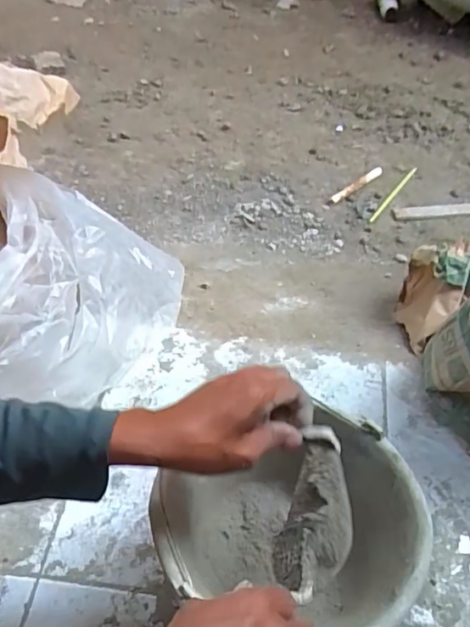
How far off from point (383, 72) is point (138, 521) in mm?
1380

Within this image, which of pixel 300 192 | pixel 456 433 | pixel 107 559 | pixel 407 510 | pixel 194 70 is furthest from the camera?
pixel 194 70

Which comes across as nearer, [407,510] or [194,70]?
[407,510]

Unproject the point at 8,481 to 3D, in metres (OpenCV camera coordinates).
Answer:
(-0.168, 0.125, 0.378)

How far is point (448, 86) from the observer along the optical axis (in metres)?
1.460

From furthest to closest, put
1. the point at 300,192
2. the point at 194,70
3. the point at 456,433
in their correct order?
the point at 194,70 > the point at 300,192 > the point at 456,433

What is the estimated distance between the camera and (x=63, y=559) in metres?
0.564

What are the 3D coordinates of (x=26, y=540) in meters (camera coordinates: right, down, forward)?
(-0.241, 0.262, 0.578)

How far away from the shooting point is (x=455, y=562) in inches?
22.73

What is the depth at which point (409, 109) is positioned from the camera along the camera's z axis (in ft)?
4.572

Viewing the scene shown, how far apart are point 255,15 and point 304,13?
14.0 centimetres

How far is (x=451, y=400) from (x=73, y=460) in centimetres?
51.2

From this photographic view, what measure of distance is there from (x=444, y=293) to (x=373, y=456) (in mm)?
366

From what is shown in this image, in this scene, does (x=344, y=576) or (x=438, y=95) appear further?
(x=438, y=95)

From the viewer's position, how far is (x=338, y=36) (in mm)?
1636

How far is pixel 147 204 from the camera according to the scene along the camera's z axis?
1148mm

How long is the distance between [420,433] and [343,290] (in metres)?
0.324

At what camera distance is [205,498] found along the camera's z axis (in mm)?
567

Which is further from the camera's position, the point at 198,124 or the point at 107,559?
the point at 198,124

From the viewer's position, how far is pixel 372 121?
1.366 metres

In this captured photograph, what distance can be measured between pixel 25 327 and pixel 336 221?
68.9cm

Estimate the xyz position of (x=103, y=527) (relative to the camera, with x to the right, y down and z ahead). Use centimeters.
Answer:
(-15.6, 25.3, 59.1)

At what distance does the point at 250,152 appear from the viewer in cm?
128.5
